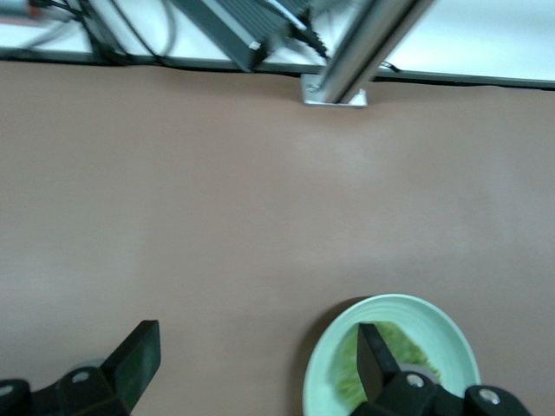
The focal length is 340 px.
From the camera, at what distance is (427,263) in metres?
0.402

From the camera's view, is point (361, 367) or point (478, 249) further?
point (478, 249)

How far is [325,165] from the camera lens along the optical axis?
0.397m

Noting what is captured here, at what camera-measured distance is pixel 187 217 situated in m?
0.346

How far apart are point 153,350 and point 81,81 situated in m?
0.325

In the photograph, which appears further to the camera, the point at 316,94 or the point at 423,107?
the point at 423,107

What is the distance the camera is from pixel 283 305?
349mm

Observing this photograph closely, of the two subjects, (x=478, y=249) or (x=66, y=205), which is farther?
(x=478, y=249)

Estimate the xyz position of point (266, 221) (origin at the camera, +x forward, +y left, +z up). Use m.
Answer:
(0.365, 0.015, -0.011)

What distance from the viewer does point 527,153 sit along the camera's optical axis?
1.582 feet

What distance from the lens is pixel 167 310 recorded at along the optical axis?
32.2cm

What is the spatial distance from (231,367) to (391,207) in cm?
25.4

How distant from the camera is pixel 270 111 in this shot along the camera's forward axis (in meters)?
0.397

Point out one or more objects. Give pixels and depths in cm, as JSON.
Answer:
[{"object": "mint plate", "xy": [325, 364], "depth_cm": 33.6}, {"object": "metal post", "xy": [347, 74], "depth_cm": 37.5}, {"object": "lettuce", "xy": [347, 377], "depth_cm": 33.5}]

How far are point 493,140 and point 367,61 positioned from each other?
0.825ft

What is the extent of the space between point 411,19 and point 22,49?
392 millimetres

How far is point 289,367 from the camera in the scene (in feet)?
1.106

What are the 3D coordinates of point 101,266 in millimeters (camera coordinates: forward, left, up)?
(317, 170, -52)
